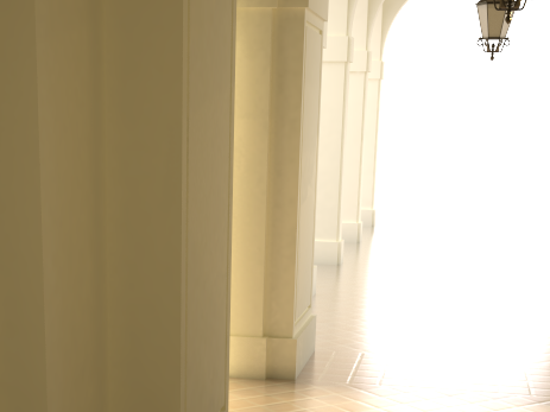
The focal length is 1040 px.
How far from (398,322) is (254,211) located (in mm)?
4199

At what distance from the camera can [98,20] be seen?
19.5 ft

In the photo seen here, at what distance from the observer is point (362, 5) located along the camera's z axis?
22.9m

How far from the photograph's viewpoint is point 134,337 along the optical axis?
6.17 metres

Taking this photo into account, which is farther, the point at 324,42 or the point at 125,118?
the point at 324,42

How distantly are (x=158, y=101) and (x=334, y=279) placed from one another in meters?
11.9

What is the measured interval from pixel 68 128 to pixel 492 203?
31599 mm

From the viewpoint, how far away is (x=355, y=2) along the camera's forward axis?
19.4 meters

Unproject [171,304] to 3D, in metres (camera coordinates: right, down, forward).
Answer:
(-0.61, 0.57, 6.11)

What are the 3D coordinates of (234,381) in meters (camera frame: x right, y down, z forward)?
(-0.40, 1.76, 10.43)

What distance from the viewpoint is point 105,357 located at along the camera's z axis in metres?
6.13

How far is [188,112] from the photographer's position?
6169 mm

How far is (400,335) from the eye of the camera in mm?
13073

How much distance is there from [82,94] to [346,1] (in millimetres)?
13974

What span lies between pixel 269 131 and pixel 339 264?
942 centimetres

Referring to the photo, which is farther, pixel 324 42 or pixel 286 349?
pixel 324 42

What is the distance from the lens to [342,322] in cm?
1385

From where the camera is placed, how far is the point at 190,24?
6.15 meters

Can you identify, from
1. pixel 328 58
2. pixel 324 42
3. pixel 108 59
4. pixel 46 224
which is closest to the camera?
pixel 46 224

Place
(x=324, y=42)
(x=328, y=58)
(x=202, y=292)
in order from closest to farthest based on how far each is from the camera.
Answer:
1. (x=202, y=292)
2. (x=324, y=42)
3. (x=328, y=58)

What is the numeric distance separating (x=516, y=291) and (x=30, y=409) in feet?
41.8

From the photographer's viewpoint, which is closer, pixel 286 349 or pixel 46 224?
pixel 46 224

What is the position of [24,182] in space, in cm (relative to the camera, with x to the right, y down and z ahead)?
(-122, -12, 516)
